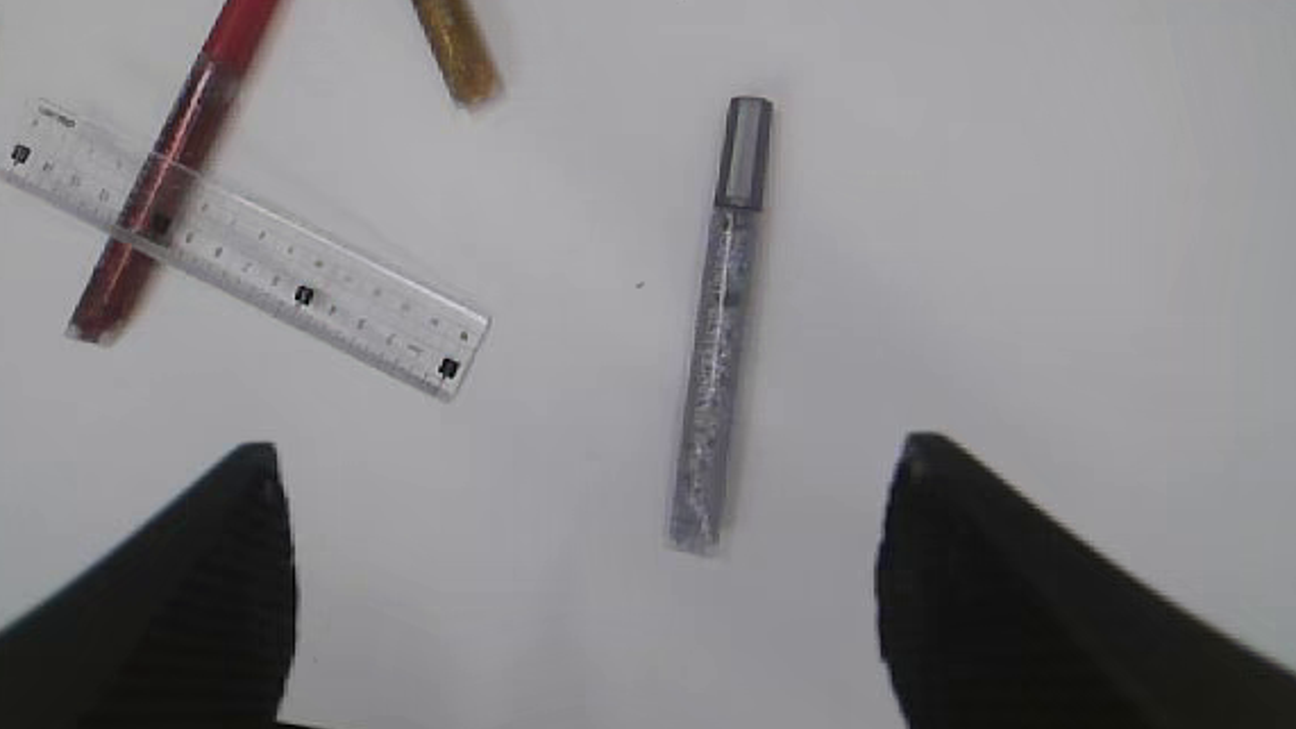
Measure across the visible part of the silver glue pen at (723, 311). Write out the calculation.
True size ≈ 12.8 cm
Edges: (691, 550), (753, 98)
Size in the image = √((753 − 691)² + (550 − 98)²) = 456 px
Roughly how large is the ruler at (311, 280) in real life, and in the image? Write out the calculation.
True size ≈ 15.9 cm
Edges: (16, 134), (472, 360)
Size in the image = √((472 − 16)² + (360 − 134)²) = 509 px
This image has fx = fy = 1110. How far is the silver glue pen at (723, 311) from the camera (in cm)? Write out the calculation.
Distance = focal length × true size ÷ size in the image = 1110 × 12.8 ÷ 456 = 31.2 cm
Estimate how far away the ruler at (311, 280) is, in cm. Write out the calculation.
Distance = focal length × true size ÷ size in the image = 1110 × 15.9 ÷ 509 = 34.7 cm
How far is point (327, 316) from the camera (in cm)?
34.0
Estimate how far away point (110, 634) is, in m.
0.082
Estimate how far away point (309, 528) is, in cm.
34.0
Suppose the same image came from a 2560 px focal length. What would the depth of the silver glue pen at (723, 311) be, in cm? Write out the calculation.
Distance = focal length × true size ÷ size in the image = 2560 × 12.8 ÷ 456 = 71.9 cm
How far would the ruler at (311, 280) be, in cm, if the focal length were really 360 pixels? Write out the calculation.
Distance = focal length × true size ÷ size in the image = 360 × 15.9 ÷ 509 = 11.2 cm
